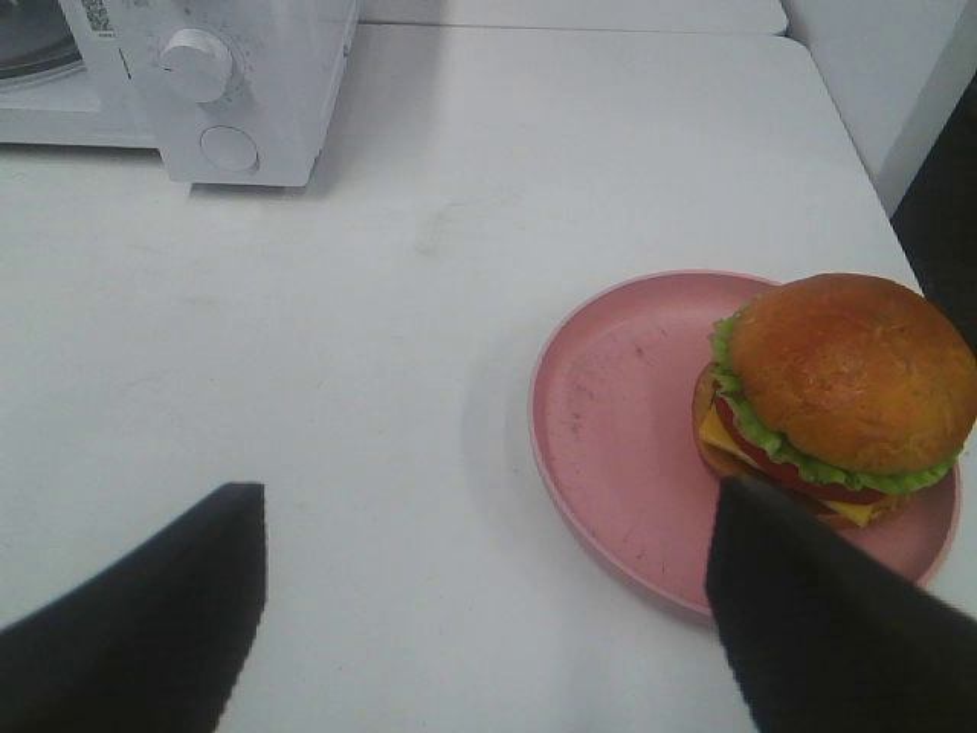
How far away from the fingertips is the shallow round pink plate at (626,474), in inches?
10.9 in.
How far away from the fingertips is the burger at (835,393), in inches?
9.1 in.
